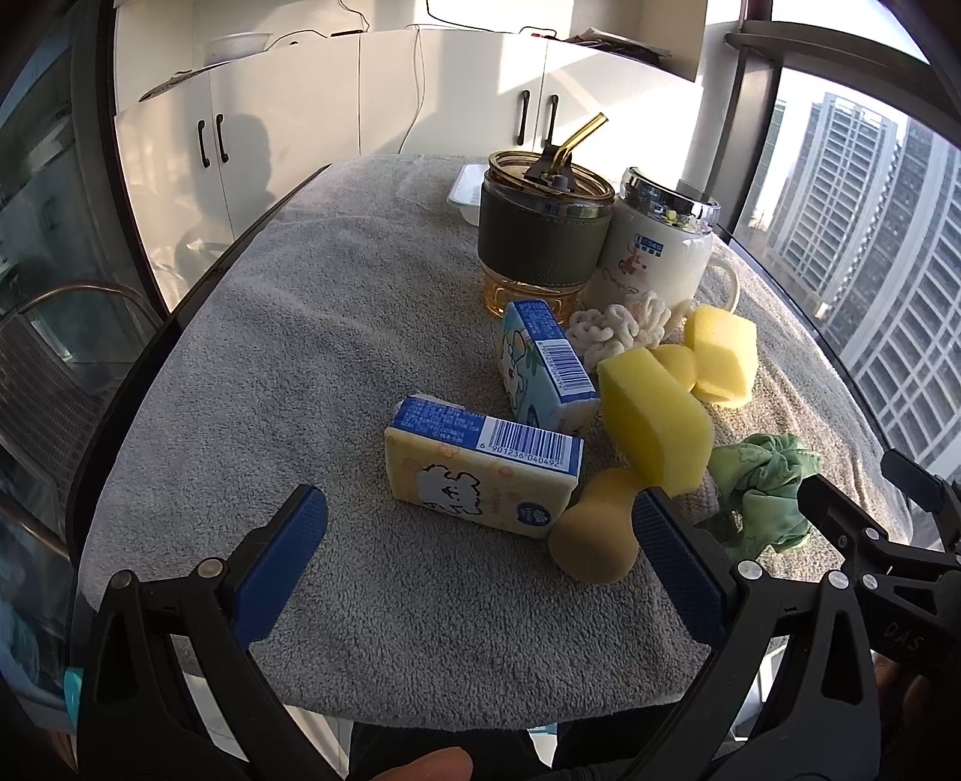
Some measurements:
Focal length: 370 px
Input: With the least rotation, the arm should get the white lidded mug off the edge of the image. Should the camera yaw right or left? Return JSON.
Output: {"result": "left"}
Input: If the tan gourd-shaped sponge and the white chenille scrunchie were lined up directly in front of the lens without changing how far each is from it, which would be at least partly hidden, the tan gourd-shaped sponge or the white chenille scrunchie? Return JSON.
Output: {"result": "the white chenille scrunchie"}
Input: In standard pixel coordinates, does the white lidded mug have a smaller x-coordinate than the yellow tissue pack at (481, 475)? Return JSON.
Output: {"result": "no"}
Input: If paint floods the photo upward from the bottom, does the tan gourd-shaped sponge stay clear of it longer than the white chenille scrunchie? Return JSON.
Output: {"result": "no"}
